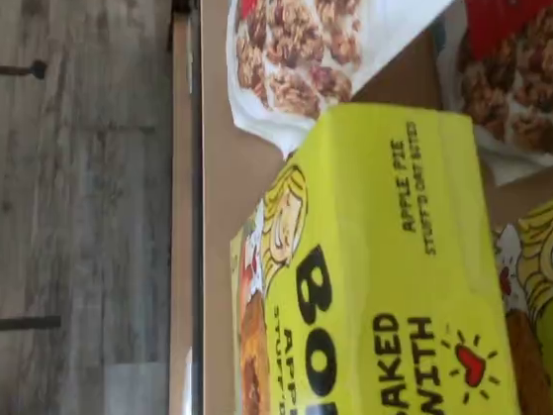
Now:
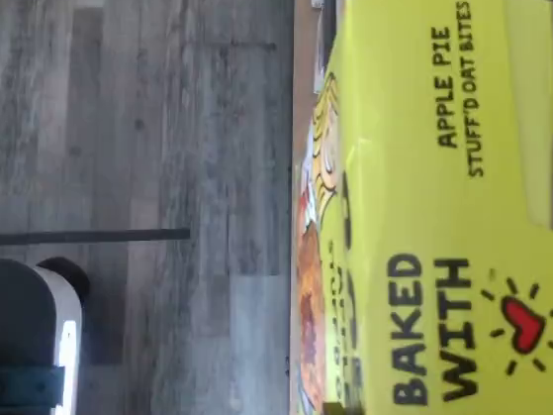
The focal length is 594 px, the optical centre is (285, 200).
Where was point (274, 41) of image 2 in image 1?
[153, 125]
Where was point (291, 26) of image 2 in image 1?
[170, 111]
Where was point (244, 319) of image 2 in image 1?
[120, 411]
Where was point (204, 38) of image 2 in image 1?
[80, 120]
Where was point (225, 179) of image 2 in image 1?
[100, 262]
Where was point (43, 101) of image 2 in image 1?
out of view
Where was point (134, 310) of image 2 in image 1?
out of view
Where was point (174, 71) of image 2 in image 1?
[48, 153]
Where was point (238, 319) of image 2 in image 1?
[113, 412]
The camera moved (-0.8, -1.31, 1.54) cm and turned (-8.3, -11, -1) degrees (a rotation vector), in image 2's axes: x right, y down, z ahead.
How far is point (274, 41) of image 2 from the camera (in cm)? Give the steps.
In image 1: (153, 125)
Lens distortion: small
With the camera's turn undone = (153, 125) rotated by (8.3, 11, 1) degrees = (269, 37)
Disparity in x = 269 - 274 = -5 px, too small to triangulate
Estimated depth ≈ 110.4 cm
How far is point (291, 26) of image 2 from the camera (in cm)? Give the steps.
In image 1: (170, 111)
Lens distortion: small
With the camera's turn undone = (170, 111) rotated by (8.3, 11, 1) degrees = (286, 22)
Disparity in x = 286 - 291 = -5 px, too small to triangulate
Estimated depth ≈ 111.1 cm
